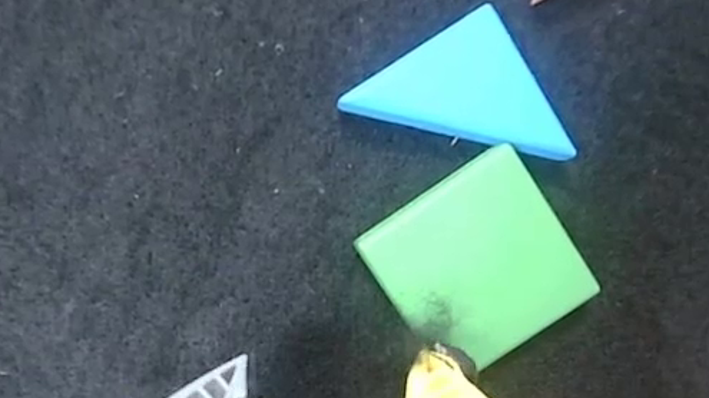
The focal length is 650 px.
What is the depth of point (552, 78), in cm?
13.1
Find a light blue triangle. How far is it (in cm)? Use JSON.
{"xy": [464, 85], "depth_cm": 12.6}
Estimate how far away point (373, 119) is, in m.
0.13
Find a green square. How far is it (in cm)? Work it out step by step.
Location: (477, 261)
Edge pixels: (401, 316), (553, 214)
Size in the image = √((553 − 401)² + (316 − 214)²) = 183 px
True size ≈ 3.5 cm
Depth = focal length × true size / size in the image = 650 × 3.5 / 183 = 12.4 cm
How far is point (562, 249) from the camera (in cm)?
12.7
